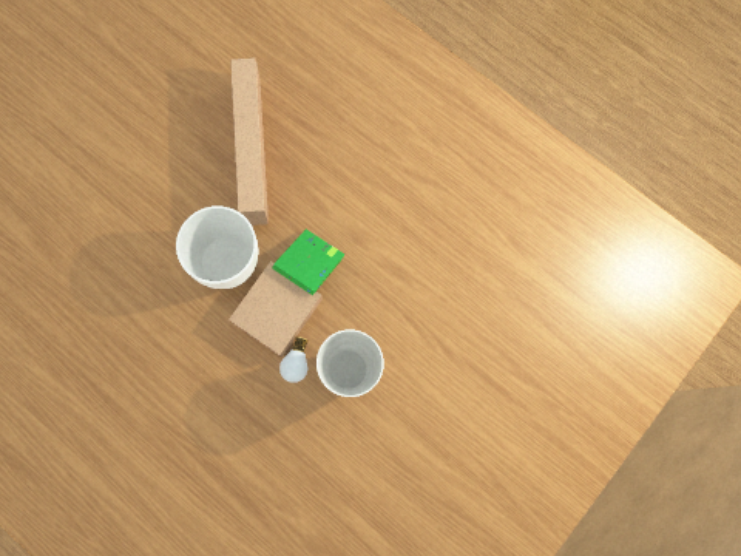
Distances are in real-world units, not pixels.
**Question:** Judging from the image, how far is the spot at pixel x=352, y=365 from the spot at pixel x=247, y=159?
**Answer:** Approximately 278 mm.

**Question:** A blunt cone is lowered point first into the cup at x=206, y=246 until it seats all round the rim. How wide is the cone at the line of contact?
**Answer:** Approximately 86 mm.

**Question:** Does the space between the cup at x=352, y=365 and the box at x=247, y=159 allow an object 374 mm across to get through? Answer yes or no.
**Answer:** No.

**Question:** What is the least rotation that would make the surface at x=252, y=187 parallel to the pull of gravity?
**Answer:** Approximately 90 deg.

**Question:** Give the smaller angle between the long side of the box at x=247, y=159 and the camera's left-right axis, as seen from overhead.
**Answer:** Approximately 85 deg.

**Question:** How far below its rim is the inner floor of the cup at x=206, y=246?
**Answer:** Approximately 75 mm.

